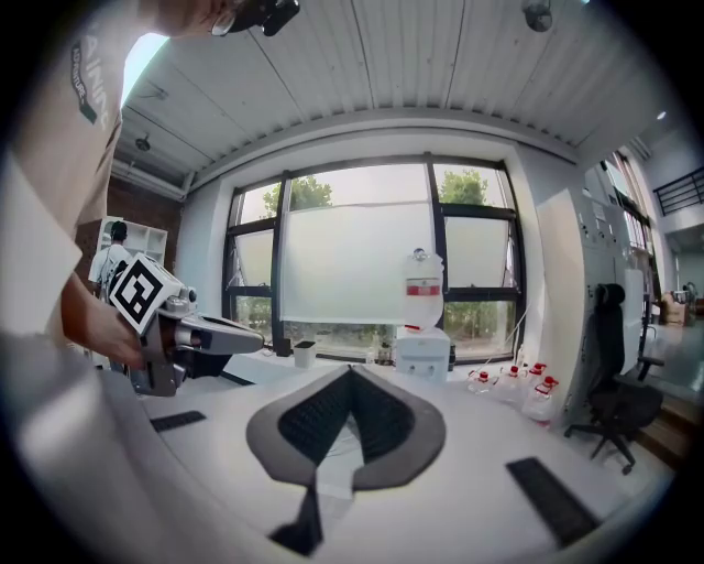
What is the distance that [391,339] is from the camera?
5.362 ft

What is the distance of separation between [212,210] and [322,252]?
1.66 m

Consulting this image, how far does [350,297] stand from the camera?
1650mm

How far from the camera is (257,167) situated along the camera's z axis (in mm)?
1658

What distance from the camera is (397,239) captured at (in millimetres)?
1574

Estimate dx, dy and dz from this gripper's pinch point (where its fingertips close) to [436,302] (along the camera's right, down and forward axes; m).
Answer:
(0.476, 0.061, 0.771)

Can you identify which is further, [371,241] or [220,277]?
[220,277]

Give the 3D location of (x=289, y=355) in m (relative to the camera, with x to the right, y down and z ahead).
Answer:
(-0.673, 0.776, 1.616)

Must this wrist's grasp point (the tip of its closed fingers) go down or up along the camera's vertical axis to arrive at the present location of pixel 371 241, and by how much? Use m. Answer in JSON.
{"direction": "up", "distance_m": 0.457}

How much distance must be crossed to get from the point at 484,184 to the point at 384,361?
2212mm

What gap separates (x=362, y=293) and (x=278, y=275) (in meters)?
0.94

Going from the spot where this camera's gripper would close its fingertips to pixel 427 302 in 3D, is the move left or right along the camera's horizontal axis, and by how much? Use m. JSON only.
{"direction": "right", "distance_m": 0.420}

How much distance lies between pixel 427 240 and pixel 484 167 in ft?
4.03

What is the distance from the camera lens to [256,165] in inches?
63.41

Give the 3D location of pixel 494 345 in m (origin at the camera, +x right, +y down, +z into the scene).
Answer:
(1.533, 0.686, 1.416)

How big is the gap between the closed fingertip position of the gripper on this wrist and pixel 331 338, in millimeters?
1752

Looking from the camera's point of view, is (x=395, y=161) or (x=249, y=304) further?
(x=249, y=304)

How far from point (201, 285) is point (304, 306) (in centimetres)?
139.7

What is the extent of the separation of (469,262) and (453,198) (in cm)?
69.2

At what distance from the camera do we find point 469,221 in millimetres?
1437

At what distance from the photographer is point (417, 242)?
1537mm

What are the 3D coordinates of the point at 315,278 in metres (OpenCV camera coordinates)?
(-0.405, -0.043, 1.730)

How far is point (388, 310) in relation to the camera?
5.171 feet

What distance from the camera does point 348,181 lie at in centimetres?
171.6

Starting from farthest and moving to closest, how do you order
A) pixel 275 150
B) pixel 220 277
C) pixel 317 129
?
pixel 220 277, pixel 275 150, pixel 317 129

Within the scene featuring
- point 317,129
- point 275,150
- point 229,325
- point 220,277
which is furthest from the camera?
point 220,277
